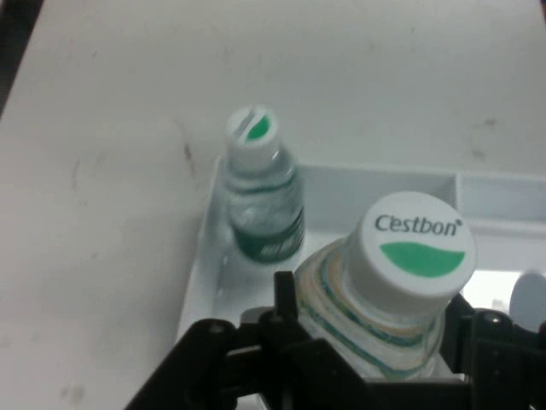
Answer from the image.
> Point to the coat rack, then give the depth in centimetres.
I don't see any coat rack in this image.
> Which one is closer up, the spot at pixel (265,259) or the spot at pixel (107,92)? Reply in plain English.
Of the spot at pixel (265,259) and the spot at pixel (107,92), the shallower in depth is the spot at pixel (265,259).
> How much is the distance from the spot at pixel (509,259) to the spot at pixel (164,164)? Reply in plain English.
Between the spot at pixel (509,259) and the spot at pixel (164,164), the distance is 32.4cm.
